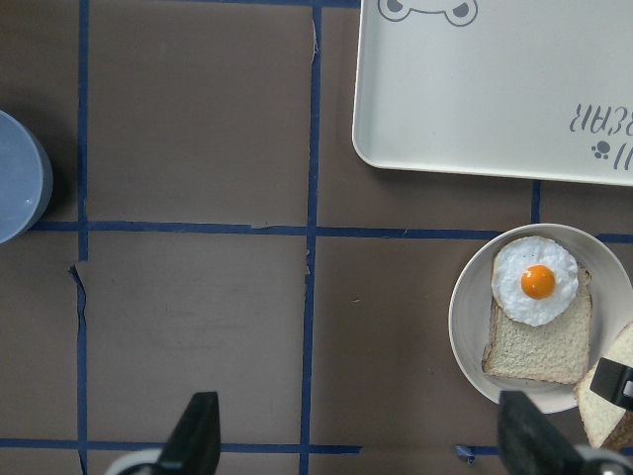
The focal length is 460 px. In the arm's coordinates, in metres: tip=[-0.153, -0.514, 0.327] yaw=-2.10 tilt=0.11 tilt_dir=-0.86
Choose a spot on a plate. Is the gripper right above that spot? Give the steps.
Plate: at (611, 292)
Spot straight below the gripper: (322, 290)
Gap right in the image ≈ 0.300 m
Gap up in the image ≈ -0.006 m
Image right, in the arm's axes = (cos(yaw), sin(yaw)) = (cos(-2.10), sin(-2.10)) = (-0.505, -0.863)
Image up, in the arm's axes = (-sin(yaw), cos(yaw)) = (0.863, -0.505)
Move = gap right × image right + gap up × image up = 0.300 × (-0.505, -0.863) + (-0.006) × (0.863, -0.505) = (-0.157, -0.256) m
Goal = tip + move = (-0.153, -0.514) + (-0.157, -0.256) = (-0.310, -0.770) m
Distance to move = √((-0.157)² + (-0.256)²) = 0.300 m
Lined up (within 0.02 m)? 0.300 ≥ 0.02, so no
